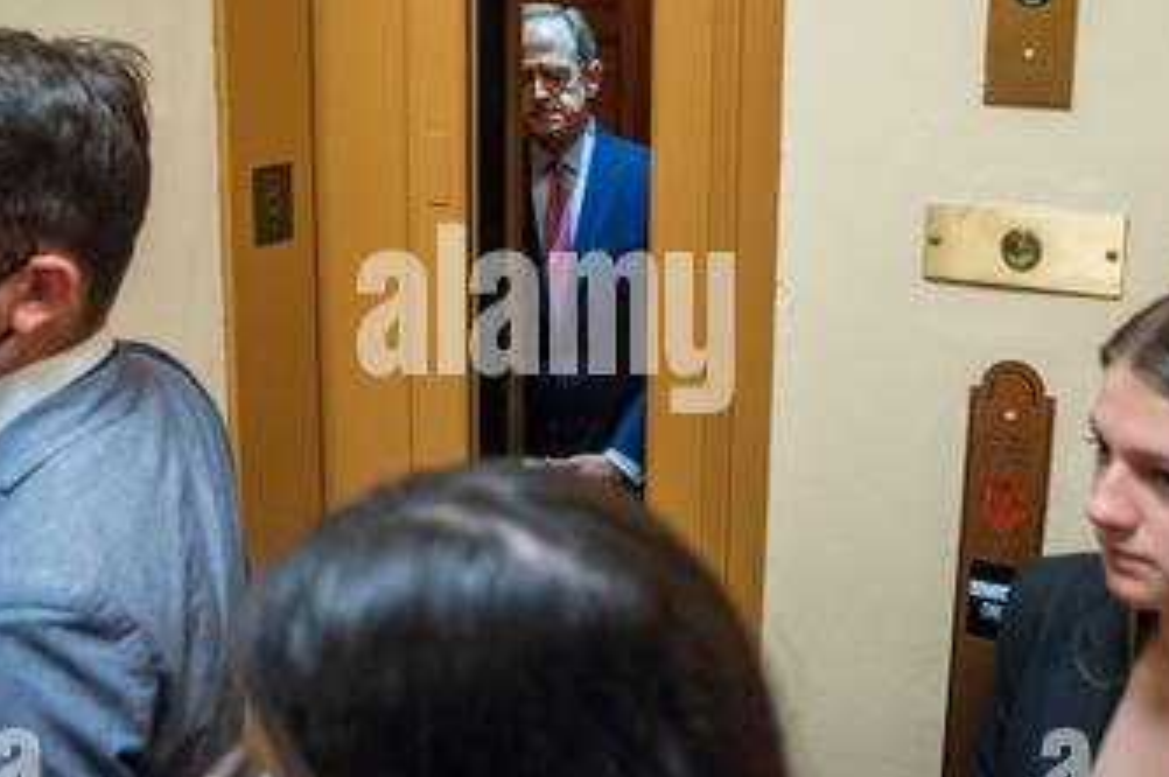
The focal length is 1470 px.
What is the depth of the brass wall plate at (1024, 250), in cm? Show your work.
Edge pixels: (922, 238), (1125, 257)
True size ≈ 23.2 cm
Apparent size = √((1125 - 922)² + (257 - 238)²) = 204 px
Depth = focal length · true size / apparent size = 1470 · 23.2 / 204 = 167.2 cm
